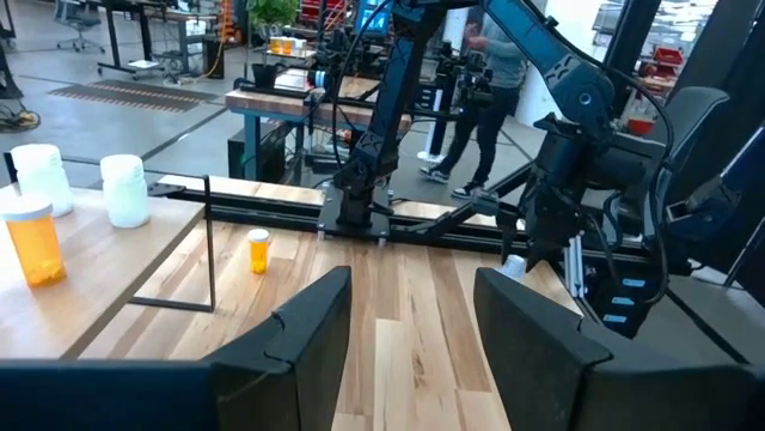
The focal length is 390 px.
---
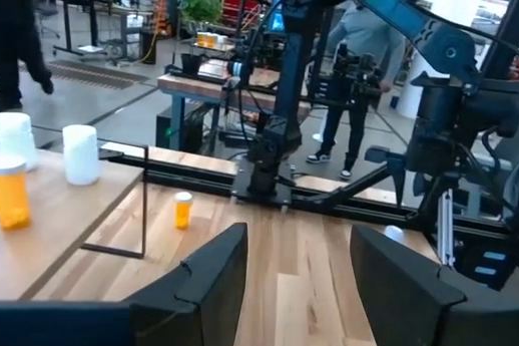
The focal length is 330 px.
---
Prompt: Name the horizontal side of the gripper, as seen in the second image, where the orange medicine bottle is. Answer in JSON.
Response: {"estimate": "left"}

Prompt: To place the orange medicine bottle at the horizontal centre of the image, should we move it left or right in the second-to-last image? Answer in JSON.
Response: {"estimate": "right"}

